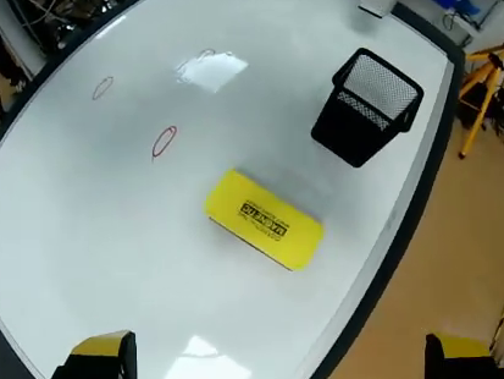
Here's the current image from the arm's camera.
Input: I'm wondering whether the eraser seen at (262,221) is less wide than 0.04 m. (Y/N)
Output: N
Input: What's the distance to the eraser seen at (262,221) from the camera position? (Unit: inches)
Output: 9.1
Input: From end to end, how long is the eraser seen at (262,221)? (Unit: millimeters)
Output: 111
